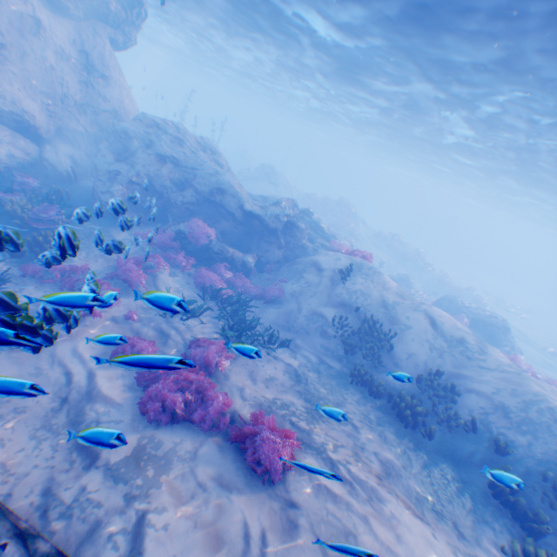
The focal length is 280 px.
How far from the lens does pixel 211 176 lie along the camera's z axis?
15.1 meters

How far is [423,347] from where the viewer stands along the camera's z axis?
432 inches

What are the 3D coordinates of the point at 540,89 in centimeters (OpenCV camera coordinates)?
(1089, -786, 1156)

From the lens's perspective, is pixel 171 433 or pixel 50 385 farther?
pixel 50 385

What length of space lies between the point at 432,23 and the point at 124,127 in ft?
48.6

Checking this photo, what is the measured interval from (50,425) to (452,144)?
3109cm

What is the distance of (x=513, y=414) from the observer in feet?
27.5

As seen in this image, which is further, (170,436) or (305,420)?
(305,420)

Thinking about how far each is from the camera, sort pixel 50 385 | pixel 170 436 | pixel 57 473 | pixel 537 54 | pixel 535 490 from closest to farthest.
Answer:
pixel 57 473 < pixel 170 436 < pixel 50 385 < pixel 535 490 < pixel 537 54

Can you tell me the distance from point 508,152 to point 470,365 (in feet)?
61.9

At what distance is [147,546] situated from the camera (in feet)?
13.7

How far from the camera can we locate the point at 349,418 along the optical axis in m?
8.10

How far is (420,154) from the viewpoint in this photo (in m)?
34.3

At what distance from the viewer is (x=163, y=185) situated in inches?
569

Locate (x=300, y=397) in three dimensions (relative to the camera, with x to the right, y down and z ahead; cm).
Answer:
(68, 363, 851)

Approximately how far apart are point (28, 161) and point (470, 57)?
65.4 ft

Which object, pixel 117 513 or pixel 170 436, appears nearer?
pixel 117 513

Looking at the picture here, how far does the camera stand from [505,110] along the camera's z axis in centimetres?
1455

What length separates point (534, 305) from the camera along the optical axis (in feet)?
173

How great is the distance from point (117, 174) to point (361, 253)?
1318 centimetres

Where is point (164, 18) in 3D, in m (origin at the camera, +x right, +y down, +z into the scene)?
(-10.38, -23.55, 25.25)

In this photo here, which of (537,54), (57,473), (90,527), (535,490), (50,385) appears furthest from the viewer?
(537,54)

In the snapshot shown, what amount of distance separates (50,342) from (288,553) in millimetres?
5063
